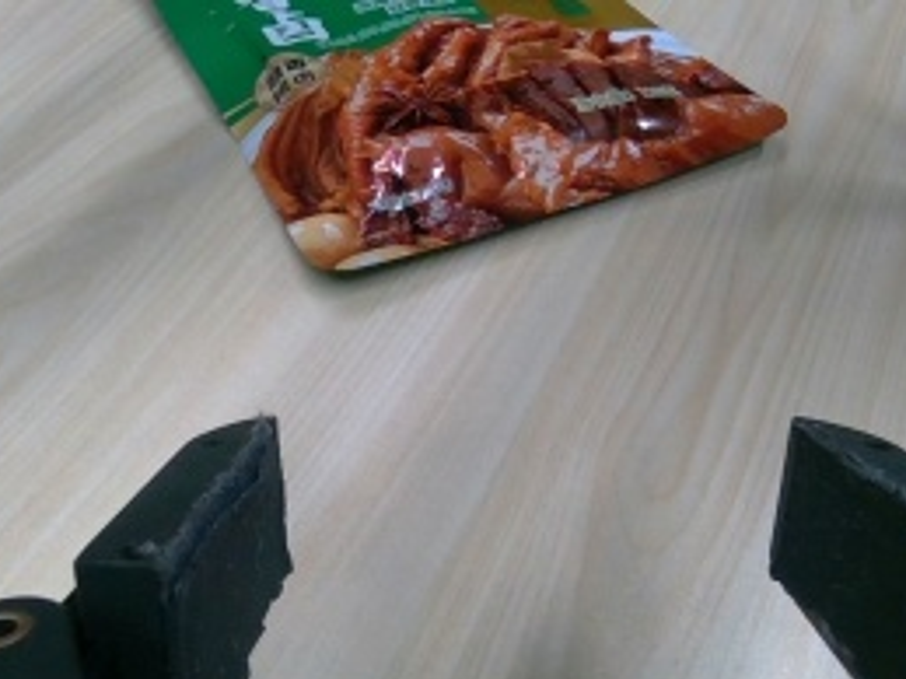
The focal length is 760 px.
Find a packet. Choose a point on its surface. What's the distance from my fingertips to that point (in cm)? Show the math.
Where the fingertips would meet: pixel (530, 470), depth ≈ 11.4 cm
Packet: pixel (435, 120), depth ≈ 22.7 cm
Forward = object depth − fingertip depth = 22.7 − 11.4 = 11.3 cm
Right of the fingertips ≈ -1.9 cm
Down from the fingertips ≈ -9.7 cm
Straight-line distance = √(forward² + right² + down²) = √(11.3² + (-1.9)² + (-9.7)²) = 15.0 cm
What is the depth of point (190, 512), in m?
0.074
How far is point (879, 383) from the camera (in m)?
0.189
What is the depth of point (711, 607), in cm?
15.4
